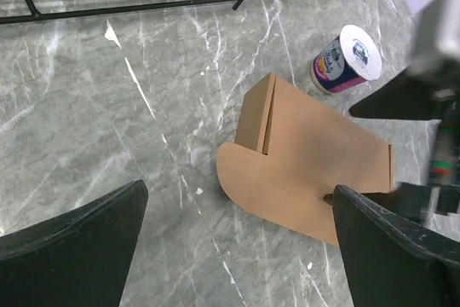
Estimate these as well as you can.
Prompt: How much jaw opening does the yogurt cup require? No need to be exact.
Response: 2 in.

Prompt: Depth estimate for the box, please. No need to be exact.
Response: 12 in.

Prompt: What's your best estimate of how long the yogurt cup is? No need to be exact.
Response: 3 in.

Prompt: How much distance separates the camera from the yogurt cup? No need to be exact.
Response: 15 in.

